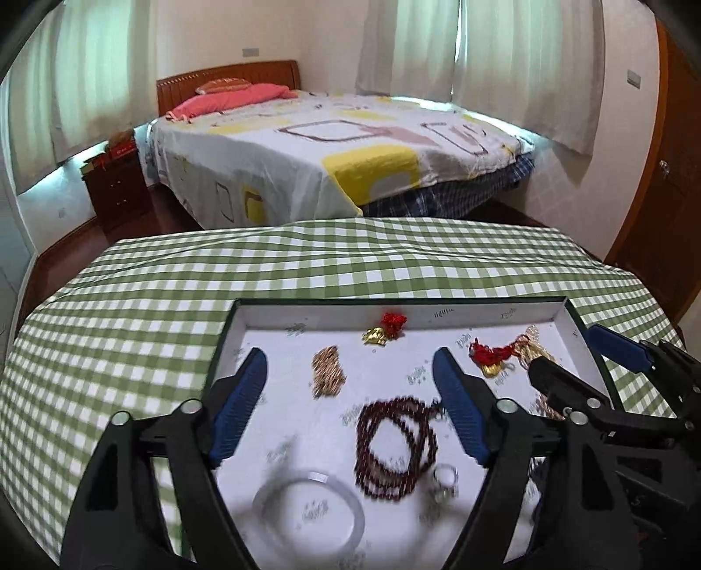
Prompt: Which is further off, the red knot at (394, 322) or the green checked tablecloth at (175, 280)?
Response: The green checked tablecloth

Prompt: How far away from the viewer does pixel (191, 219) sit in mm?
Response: ~1389 mm

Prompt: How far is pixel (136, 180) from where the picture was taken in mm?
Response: ~1328 mm

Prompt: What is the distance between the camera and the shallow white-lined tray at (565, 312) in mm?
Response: ~221 mm

